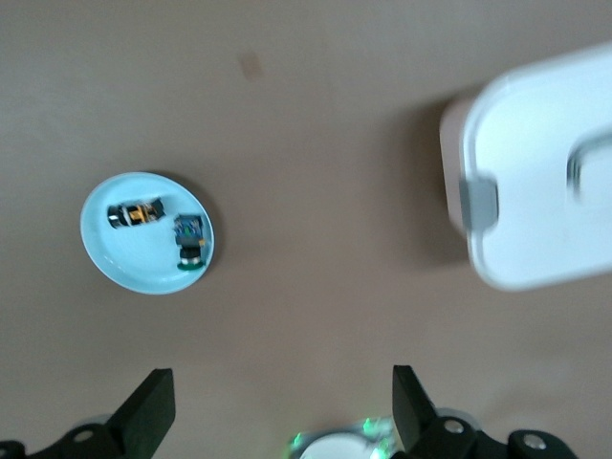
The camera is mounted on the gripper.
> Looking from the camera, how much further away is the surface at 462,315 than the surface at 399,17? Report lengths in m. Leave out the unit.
0.162
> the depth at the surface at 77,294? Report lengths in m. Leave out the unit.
0.578
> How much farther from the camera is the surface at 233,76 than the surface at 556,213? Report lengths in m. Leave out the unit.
0.077
